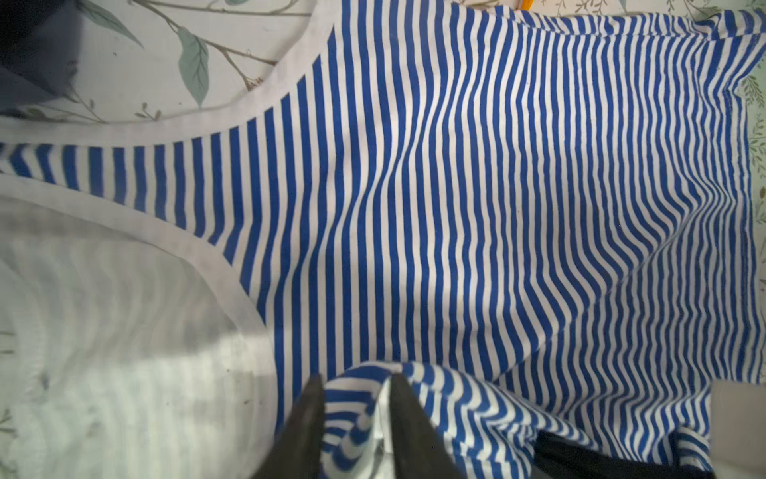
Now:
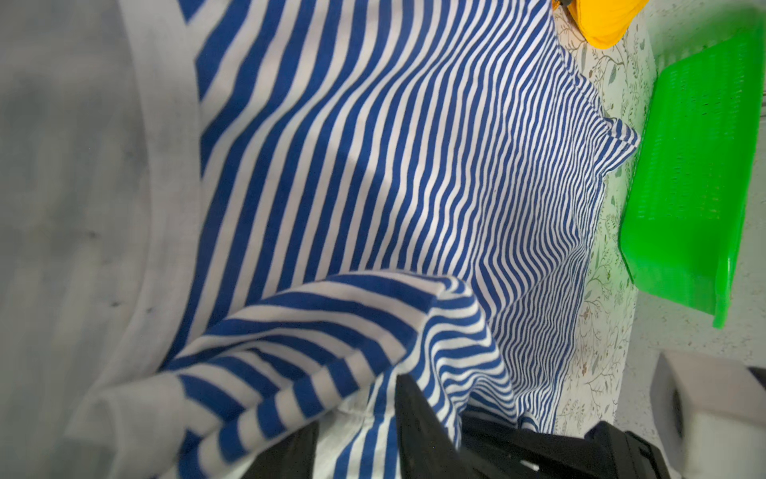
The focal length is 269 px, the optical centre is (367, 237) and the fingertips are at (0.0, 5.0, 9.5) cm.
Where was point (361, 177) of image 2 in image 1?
[365, 272]
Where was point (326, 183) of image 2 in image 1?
[340, 289]
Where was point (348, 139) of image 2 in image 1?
[347, 250]
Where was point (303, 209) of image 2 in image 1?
[330, 315]
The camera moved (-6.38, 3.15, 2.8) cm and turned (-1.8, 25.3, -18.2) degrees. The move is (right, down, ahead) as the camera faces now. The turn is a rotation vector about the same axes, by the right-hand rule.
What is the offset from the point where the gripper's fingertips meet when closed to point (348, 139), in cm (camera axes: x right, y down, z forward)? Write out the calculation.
Match in image 1: (347, 250)
Lens distortion: small
With the camera's turn undone = (347, 250) rotated by (1.8, -25.3, 18.2) degrees = (215, 214)
Disparity in x = 215 - 348 = -133 px
Pixels from centre = 215 - 367 = -152 px
Depth = (focal length * move right - pixels from centre * move ahead) / disparity = (269 * (-6.38) - (-152) * 2.8) / (-133) = (-1716.22 - (-425.6)) / (-133) = -1290.62 / (-133) = 9.7 cm
Right of the camera ~ -0.7 cm
Down from the camera ~ -3.3 cm
From the fingertips = (right, down, depth) - fingertips = (-0.7, -3.3, 9.7) - (0.0, 5.0, 9.5) = (-0.7, -8.3, 0.2) cm
If I closed now, would that point be between the fingertips? no
